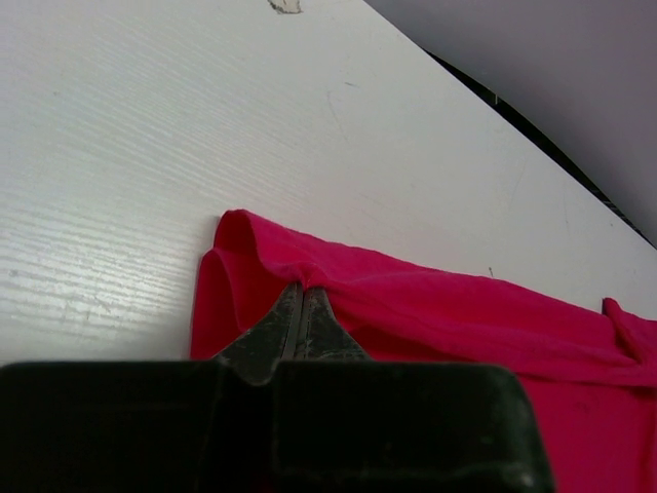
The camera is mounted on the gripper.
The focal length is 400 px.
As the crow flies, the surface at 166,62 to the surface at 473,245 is 267 mm.
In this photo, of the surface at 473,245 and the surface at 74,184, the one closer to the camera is the surface at 74,184.
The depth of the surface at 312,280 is 186 mm.
